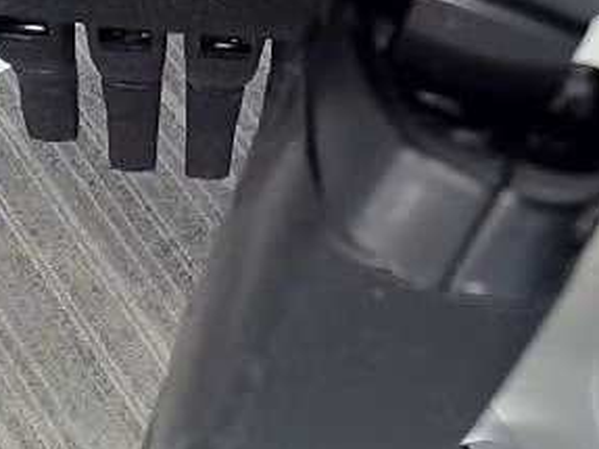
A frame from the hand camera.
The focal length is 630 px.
How far back from the lens is the spot at (x=42, y=163) (metres)? Roughly is fine.
0.69 metres.
How far off is the spot at (x=205, y=28) from the spot at (x=339, y=161) (metres)? Roughly is fine.
0.03 metres.
depth of the spot at (x=303, y=395)
[metres] Roughly is fine.
0.08 metres.
Which one is less deep in the scene, the spot at (x=339, y=161) or the spot at (x=593, y=253)?
The spot at (x=339, y=161).
Given the spot at (x=109, y=320) and the spot at (x=380, y=414), return the one farther from the camera.
The spot at (x=109, y=320).
the depth at the spot at (x=205, y=28) (metres)? Roughly is fine.
0.08 metres.
What is the distance between the spot at (x=42, y=163) and the spot at (x=380, y=414), measured point to point (metres)? Roughly is fine.
0.69 metres.
